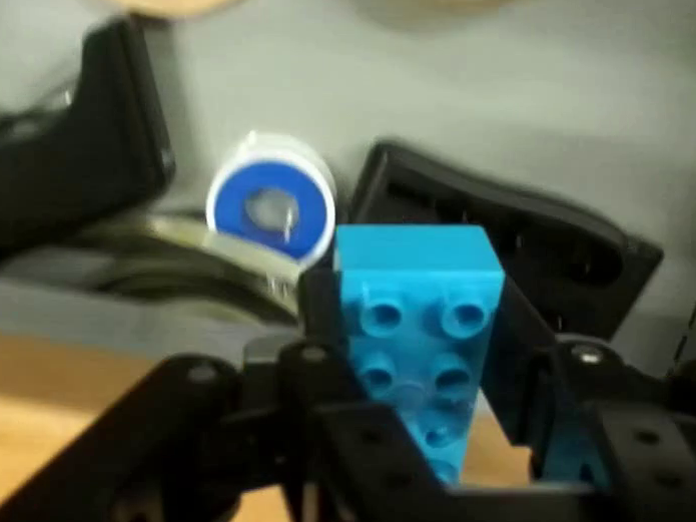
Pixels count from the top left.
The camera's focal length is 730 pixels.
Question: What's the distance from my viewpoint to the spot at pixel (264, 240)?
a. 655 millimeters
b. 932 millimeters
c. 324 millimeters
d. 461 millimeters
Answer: c.

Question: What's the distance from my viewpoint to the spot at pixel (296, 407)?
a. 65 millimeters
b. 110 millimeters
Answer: b.

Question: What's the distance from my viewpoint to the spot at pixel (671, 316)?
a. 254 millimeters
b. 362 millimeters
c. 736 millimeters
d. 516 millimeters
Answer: b.

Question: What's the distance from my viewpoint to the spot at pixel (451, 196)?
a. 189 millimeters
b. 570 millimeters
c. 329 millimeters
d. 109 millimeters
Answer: c.

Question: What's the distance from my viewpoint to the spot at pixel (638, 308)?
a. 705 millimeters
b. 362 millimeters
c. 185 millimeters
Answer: b.

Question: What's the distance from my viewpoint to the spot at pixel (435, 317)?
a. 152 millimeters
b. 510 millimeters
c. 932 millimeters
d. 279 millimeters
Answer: a.

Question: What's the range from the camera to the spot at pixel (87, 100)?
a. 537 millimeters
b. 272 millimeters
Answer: b.

